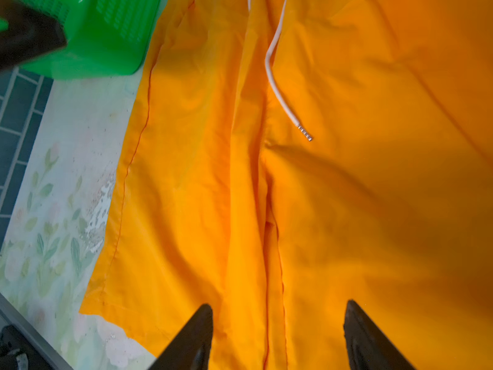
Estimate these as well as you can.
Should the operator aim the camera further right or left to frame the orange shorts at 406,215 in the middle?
right
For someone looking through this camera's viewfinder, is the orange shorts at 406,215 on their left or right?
right
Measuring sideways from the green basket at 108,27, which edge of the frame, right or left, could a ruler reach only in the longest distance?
right
